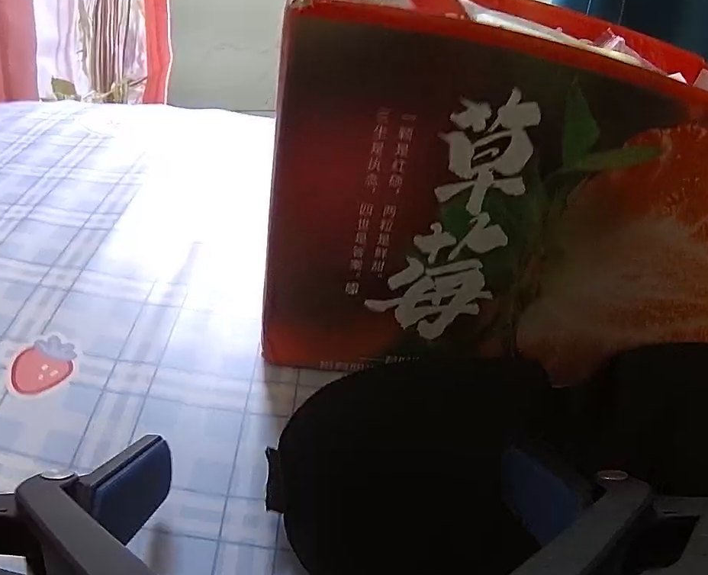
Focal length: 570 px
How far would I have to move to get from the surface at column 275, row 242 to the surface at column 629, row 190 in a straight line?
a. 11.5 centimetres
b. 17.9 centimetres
a
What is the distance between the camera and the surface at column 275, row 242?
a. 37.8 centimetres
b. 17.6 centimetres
b
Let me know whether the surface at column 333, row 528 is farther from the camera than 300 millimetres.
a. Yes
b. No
b
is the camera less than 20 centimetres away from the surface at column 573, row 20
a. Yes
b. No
b
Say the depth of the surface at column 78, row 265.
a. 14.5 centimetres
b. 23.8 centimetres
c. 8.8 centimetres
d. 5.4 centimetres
b
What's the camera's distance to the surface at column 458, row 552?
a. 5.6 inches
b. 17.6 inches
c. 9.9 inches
a
